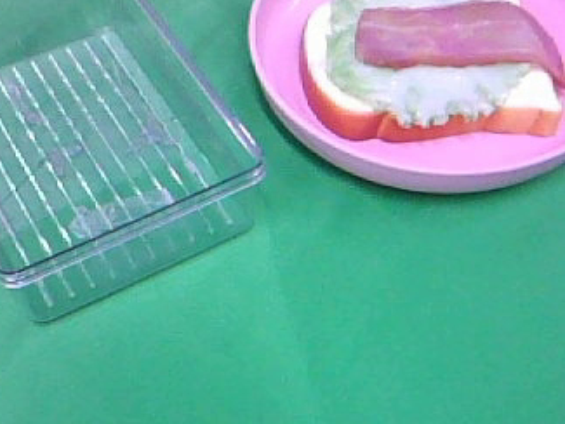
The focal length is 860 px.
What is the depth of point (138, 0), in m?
0.465
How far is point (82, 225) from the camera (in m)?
0.441
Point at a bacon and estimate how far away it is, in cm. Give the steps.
Location: (475, 32)
Edge pixels: (359, 25), (556, 46)
Apparent span = √((556 − 359)² + (46 − 25)²) = 198 px
Actual span ≈ 11.0 cm
Distance from the camera = focal length × actual span / apparent span = 860 × 11.0 / 198 = 47.8 cm
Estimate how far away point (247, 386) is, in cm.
39.7
